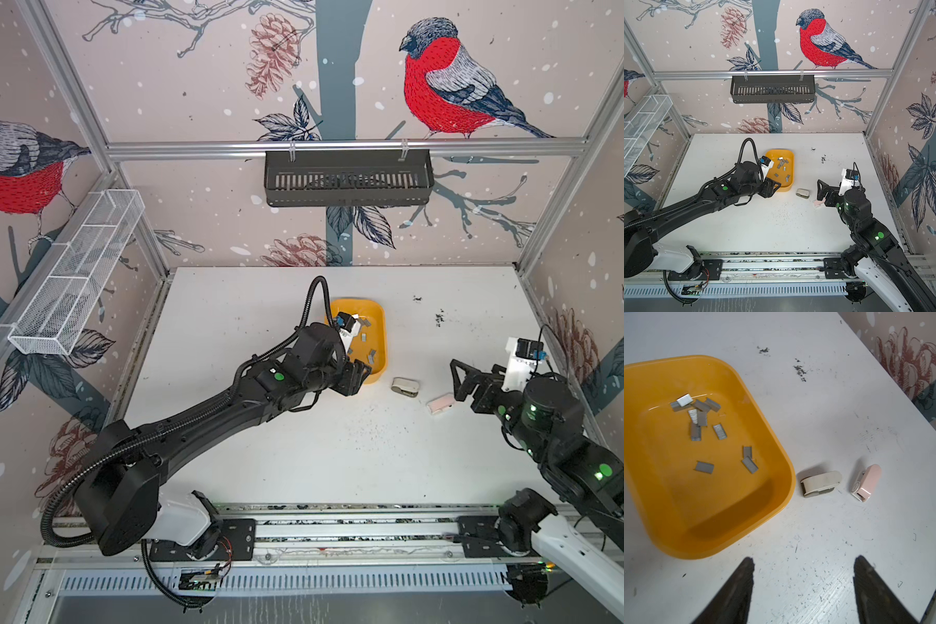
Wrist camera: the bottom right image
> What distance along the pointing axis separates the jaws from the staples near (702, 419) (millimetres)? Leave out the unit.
224
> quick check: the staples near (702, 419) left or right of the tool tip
left
